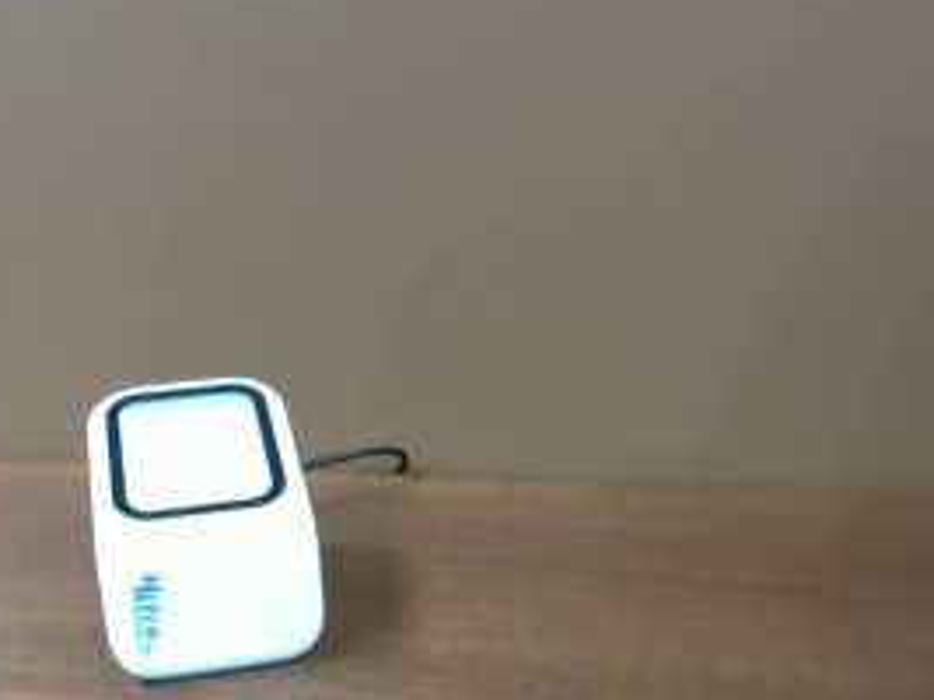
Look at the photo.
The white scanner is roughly 89 millimetres across.
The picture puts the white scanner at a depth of 468 millimetres.
